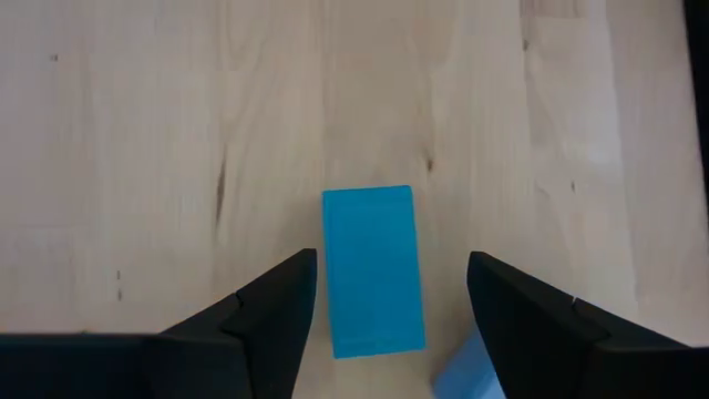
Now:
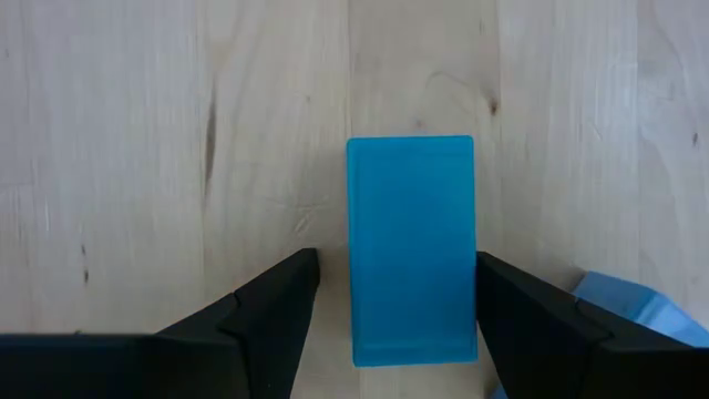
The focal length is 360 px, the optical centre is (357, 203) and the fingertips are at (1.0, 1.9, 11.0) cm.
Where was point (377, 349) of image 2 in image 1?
[350, 343]
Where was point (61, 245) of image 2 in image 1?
[102, 274]
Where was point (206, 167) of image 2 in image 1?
[217, 212]
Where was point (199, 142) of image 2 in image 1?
[212, 193]
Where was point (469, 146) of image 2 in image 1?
[409, 194]
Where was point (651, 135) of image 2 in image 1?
[543, 185]
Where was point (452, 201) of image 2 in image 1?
[396, 231]
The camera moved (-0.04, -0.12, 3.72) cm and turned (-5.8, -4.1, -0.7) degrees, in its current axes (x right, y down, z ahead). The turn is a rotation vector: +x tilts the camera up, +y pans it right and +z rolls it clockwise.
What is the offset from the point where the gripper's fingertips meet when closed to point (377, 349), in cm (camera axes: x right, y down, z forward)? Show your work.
In image 1: (350, 343)
Lens distortion: small
Without the rotation = (350, 343) rotated by (5.8, 4.1, 0.7) degrees = (374, 303)
Disparity in y = 303 - 349 = -46 px
Pixels from centre = 303 - 203 = 100 px
Depth = (focal length * move down - pixels from centre * move ahead) / disparity = (360 * (-0.12) - 100 * 3.72) / (-46) = (-43.2 - 372) / (-46) = -415.2 / (-46) = 9.0 cm
Right of the camera = (x - centre x) * depth / focal length = (377 - 357) * 9.0 / 360 = 0.5 cm
Down from the camera = (y - centre y) * depth / focal length = (349 - 203) * 9.0 / 360 = 3.6 cm
From the fingertips = (right, down, depth) - fingertips = (0.5, 3.6, 9.0) - (1.0, 1.9, 11.0) = (-0.5, 1.7, -2.0) cm
Between the fingers? maybe
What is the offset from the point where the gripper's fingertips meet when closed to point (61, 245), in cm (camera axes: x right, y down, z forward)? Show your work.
In image 1: (102, 274)
Lens distortion: small
Without the rotation = (102, 274) rotated by (5.8, 4.1, 0.7) degrees = (141, 232)
Disparity in x = 141 - 61 = 80 px
Pixels from centre = 141 - 357 = -216 px
Depth = (focal length * move right - pixels from centre * move ahead) / disparity = (360 * (-0.04) - (-216) * 3.72) / 80 = (-14.4 - (-803.52)) / 80 = 789.12 / 80 = 9.9 cm
Right of the camera: about -8.3 cm
Down from the camera: about 1.2 cm
From the fingertips = (right, down, depth) - fingertips = (-8.3, 1.2, 9.9) - (1.0, 1.9, 11.0) = (-9.3, -0.7, -1.1) cm
Between the fingers? no
